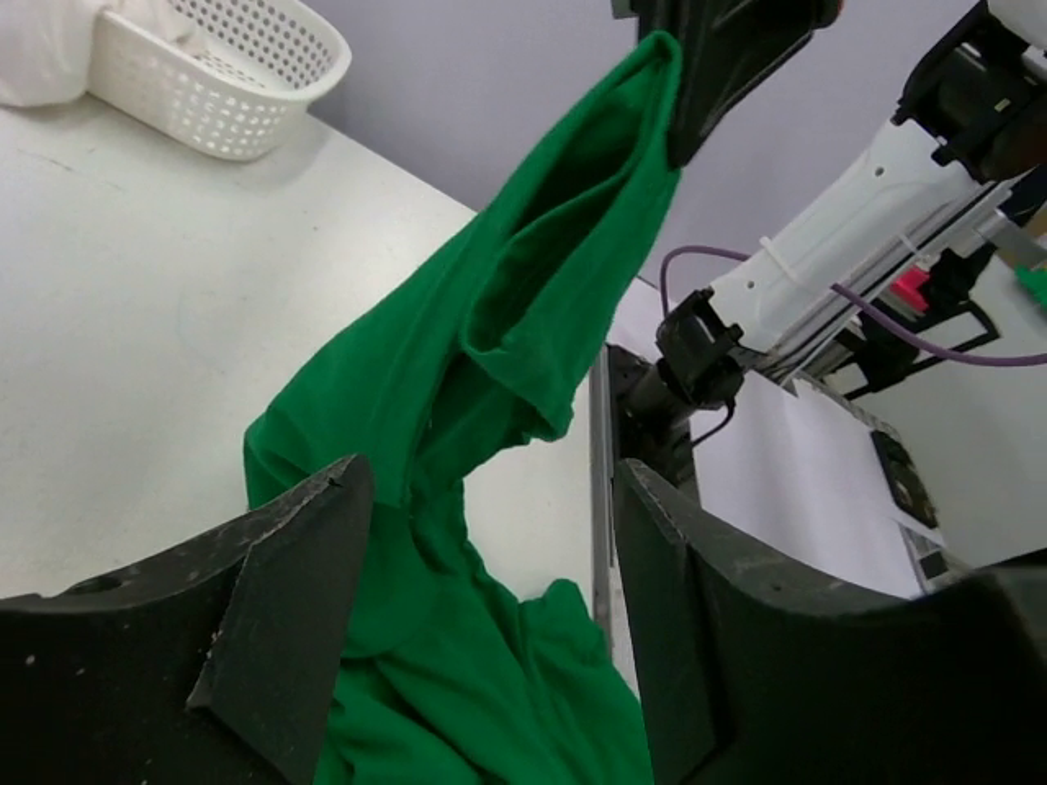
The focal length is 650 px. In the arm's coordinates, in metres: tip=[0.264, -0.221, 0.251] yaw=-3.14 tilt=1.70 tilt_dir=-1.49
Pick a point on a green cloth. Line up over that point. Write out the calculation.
Green cloth: pixel (467, 686)
Spot straight below the gripper: (232, 773)
Error right in the picture: about 0.090 m
Error up in the picture: about 0.041 m
Picture right, in the arm's axes = (cos(yaw), sin(yaw)) = (cos(-3.14), sin(-3.14)) = (-1.000, -0.002)
Picture up, in the arm's axes = (-sin(yaw), cos(yaw)) = (0.002, -1.000)
Move = error right * picture right + error up * picture up = 0.090 * (-1.000, -0.002) + 0.041 * (0.002, -1.000) = (-0.090, -0.041) m
Target = tip + move = (0.264, -0.221) + (-0.090, -0.041) = (0.174, -0.262) m
Length of the move = sqrt((-0.090)^2 + (-0.041)^2) = 0.099 m
Already lined up (within 0.02 m)? 0.099 >= 0.02, so no
